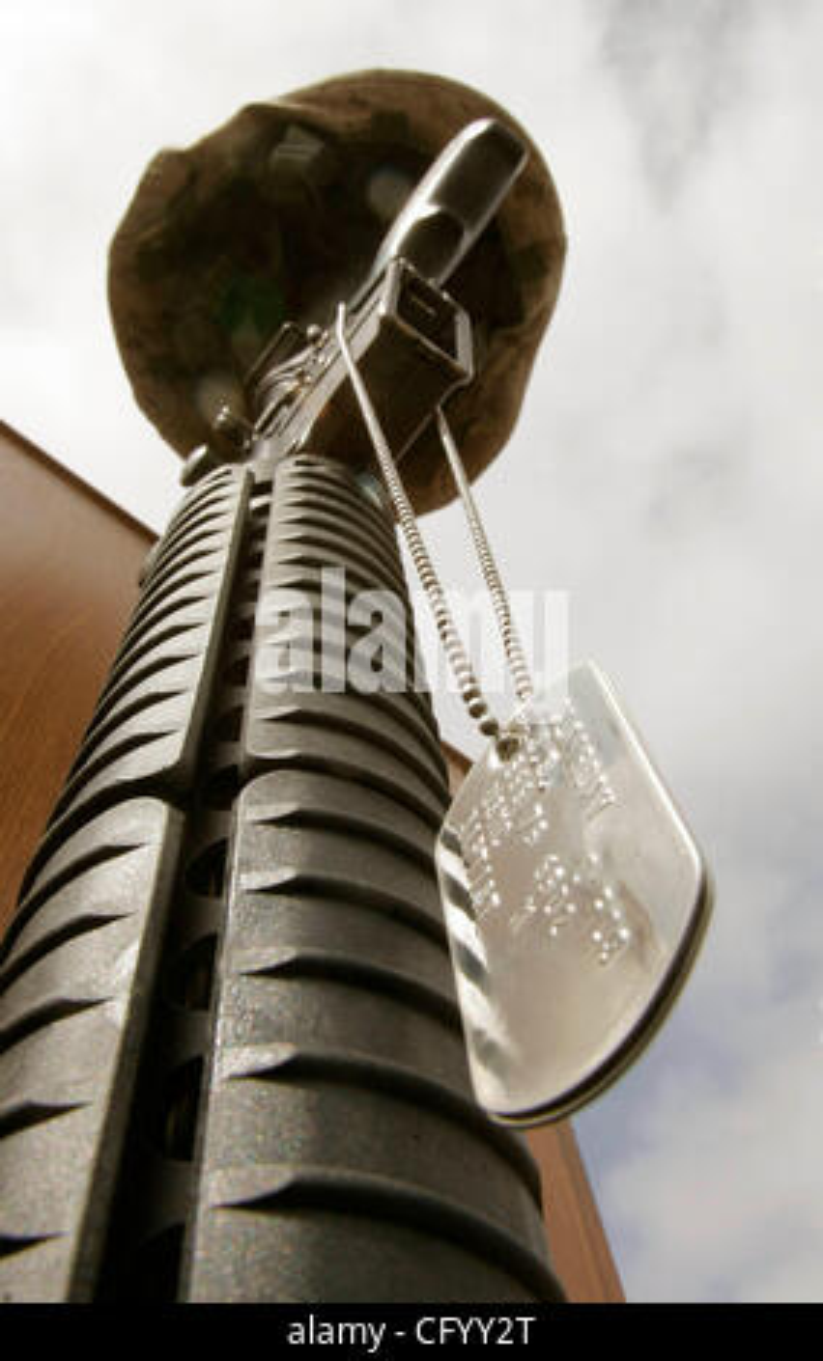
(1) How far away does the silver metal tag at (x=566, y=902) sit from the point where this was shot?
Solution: 4.2 inches
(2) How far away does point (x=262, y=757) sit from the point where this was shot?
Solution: 5.3 inches
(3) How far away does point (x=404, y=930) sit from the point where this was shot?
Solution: 4.8 inches
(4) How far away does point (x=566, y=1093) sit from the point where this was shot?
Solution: 3.8 inches
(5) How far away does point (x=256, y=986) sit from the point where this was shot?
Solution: 4.3 inches
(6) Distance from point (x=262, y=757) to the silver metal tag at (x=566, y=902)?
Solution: 1.6 inches
